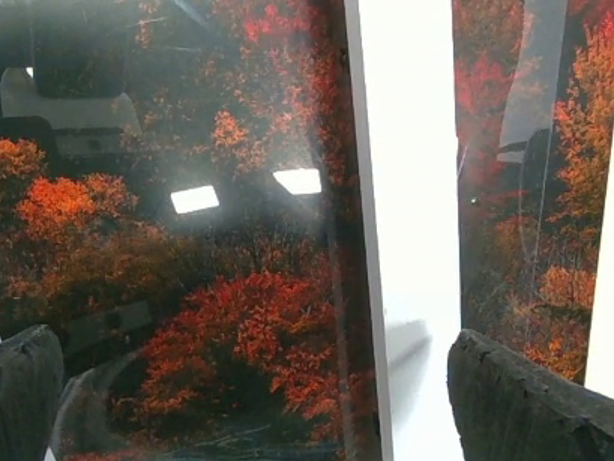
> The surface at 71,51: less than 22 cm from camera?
yep
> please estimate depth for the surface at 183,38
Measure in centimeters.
13.9
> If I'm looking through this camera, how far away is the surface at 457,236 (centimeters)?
17.3
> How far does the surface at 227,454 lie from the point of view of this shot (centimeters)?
17.1
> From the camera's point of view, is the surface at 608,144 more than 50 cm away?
nope
